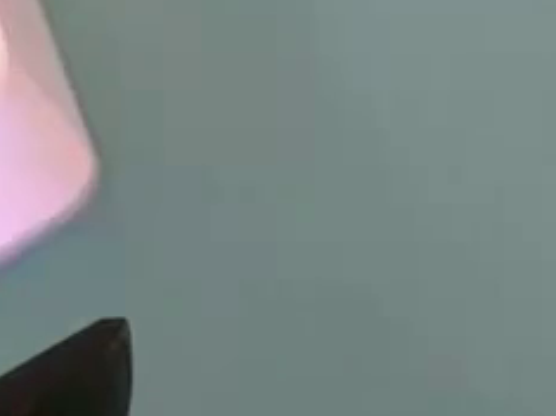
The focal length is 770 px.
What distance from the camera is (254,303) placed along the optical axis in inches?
11.30

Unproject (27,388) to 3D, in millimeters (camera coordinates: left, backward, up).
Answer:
(26, -80, -19)

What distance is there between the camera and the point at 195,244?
0.310 meters

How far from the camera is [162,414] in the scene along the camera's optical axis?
0.278 metres

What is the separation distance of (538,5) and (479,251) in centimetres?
11.2

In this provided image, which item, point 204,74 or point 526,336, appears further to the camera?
point 204,74

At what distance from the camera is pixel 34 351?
0.312 metres

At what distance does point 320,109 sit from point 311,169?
29 millimetres

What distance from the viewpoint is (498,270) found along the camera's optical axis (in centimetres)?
26.0

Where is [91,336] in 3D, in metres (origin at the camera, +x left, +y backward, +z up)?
(0.023, -0.096, -0.016)

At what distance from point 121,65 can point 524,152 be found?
201 mm

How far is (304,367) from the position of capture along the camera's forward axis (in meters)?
0.267

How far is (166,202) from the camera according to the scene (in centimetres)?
32.7

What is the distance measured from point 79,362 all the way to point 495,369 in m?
0.184

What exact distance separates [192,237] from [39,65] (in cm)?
10.3

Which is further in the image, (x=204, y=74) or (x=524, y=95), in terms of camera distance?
(x=204, y=74)

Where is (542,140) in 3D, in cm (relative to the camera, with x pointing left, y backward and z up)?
(-9.7, -27.9, 2.4)

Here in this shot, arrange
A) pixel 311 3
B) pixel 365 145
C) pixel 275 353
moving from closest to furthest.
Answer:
pixel 275 353, pixel 365 145, pixel 311 3

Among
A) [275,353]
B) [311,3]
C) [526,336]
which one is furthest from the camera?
[311,3]

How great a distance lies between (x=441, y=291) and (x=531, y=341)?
0.034 meters

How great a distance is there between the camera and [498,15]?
12.38 inches

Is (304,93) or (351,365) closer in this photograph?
(351,365)

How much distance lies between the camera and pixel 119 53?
386 millimetres
